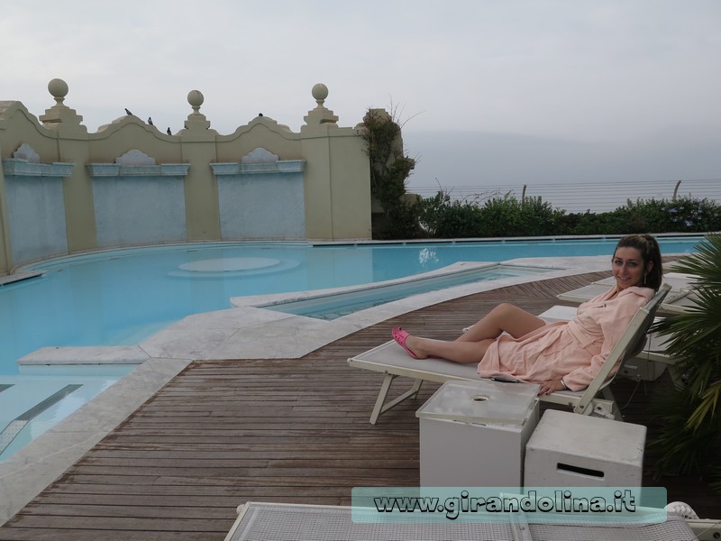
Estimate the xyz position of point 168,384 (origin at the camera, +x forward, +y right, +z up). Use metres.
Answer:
(4.29, -1.38, -0.82)

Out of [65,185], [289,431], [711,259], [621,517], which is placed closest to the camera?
[621,517]

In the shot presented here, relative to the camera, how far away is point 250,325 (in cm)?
590

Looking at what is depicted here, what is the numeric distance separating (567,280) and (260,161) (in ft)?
31.9

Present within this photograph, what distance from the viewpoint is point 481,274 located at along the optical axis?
1040 centimetres

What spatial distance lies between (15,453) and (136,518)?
1.17 metres

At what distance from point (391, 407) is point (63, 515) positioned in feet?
5.88

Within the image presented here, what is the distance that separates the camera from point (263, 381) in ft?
14.0

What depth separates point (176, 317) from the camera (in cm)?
879

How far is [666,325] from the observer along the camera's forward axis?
2758 millimetres

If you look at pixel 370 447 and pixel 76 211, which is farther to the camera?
pixel 76 211

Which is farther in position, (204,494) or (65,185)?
(65,185)

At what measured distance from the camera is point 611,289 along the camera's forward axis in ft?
10.3

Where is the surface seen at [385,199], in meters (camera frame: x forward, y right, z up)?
(15.34, 0.63, 1.81)

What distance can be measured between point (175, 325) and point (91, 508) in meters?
3.54

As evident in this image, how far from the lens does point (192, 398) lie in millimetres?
3986

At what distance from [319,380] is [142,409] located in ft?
3.91

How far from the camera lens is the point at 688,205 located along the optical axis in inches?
595

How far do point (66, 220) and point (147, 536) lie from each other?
13318 millimetres

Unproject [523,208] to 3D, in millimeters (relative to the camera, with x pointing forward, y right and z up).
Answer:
(15617, 4233, 1606)

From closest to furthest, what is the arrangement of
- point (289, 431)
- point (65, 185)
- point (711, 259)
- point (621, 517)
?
point (621, 517), point (711, 259), point (289, 431), point (65, 185)

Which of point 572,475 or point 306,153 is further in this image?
point 306,153

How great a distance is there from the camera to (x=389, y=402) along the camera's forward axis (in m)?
3.64
